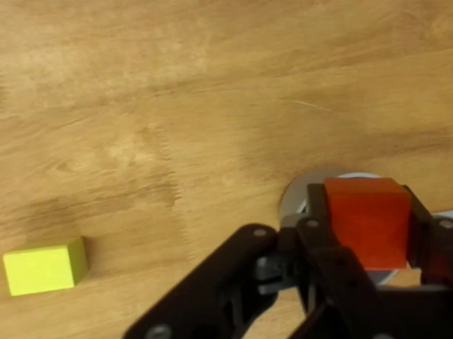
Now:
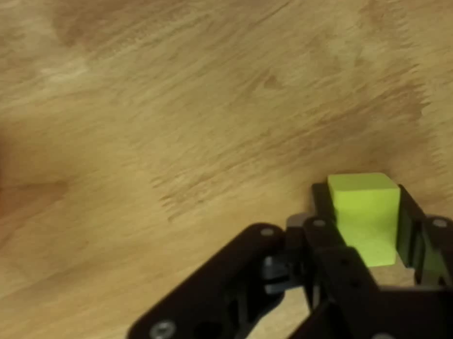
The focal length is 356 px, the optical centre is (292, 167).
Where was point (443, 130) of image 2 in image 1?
[189, 216]
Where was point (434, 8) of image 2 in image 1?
[189, 139]
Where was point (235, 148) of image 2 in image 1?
[27, 206]
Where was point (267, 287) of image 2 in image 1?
on the gripper
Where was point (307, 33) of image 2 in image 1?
[94, 139]
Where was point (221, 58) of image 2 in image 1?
[25, 145]
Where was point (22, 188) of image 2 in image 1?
out of view
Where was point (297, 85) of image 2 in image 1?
[83, 171]
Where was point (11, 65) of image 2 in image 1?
out of view
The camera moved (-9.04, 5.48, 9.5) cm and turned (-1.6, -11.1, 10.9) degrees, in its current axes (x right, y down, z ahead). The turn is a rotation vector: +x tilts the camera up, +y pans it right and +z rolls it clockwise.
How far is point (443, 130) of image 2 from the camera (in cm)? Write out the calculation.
In image 1: (189, 216)
Lens distortion: small
Corrected for the turn = (189, 216) rotated by (1.6, 11.1, -10.9) degrees = (270, 216)
Disparity in x = 270 - 443 = -173 px
Pixels from centre = 270 - 292 = -22 px
Depth = (focal length × move right - pixels from centre × move ahead) / disparity = (356 × (-9.04) - (-22) × 9.5) / (-173) = (-3218.24 - (-209)) / (-173) = -3009.24 / (-173) = 17.4 cm
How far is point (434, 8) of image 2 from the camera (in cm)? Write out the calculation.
In image 1: (189, 139)
Lens distortion: small
Corrected for the turn = (189, 139) rotated by (1.6, 11.1, -10.9) degrees = (256, 143)
Disparity in x = 256 - 434 = -178 px
Pixels from centre = 256 - 292 = -36 px
Depth = (focal length × move right - pixels from centre × move ahead) / disparity = (356 × (-9.04) - (-36) × 9.5) / (-178) = (-3218.24 - (-342)) / (-178) = -2876.24 / (-178) = 16.2 cm
